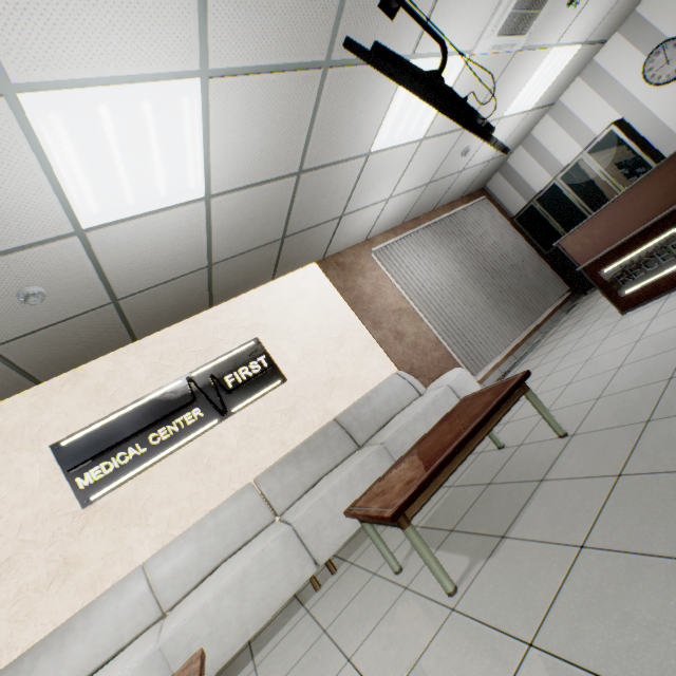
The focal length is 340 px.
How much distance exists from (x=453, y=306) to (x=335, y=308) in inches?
85.5

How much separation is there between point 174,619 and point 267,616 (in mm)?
722

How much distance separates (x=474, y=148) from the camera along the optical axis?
18.8 ft

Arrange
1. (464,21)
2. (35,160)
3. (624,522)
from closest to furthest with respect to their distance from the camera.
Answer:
(624,522) < (35,160) < (464,21)

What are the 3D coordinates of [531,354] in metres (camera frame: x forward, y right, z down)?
(5.54, 3.18, 0.27)

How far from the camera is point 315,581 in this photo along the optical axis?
2.99 metres

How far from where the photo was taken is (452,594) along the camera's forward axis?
5.95 ft

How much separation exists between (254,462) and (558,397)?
334 centimetres

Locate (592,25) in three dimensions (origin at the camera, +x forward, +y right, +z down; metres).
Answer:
(4.72, 3.55, -4.36)

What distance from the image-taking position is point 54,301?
2852 millimetres

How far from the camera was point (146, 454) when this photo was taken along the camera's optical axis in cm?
369

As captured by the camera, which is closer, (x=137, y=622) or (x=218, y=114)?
(x=218, y=114)

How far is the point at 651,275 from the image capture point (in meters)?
3.76

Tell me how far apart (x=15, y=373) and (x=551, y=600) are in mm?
4509

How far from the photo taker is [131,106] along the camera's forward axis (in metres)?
2.00

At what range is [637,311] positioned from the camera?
3951 mm

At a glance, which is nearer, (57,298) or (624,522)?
(624,522)

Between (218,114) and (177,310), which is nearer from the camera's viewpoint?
(218,114)

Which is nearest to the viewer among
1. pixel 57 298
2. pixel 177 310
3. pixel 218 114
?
pixel 218 114

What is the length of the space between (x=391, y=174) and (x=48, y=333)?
436 cm

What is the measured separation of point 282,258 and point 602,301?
5.19 metres

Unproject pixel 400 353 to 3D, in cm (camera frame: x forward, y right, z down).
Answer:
(532, 99, 24)

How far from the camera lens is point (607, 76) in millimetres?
5688
